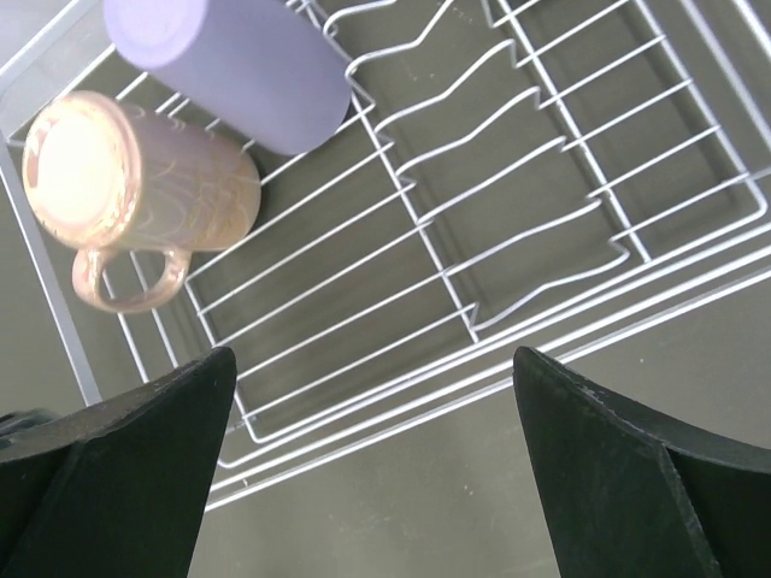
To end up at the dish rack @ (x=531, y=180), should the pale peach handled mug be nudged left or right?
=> right
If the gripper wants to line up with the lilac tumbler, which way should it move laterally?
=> left
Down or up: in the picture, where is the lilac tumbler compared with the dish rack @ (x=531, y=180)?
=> up
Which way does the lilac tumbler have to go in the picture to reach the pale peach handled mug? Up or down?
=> down
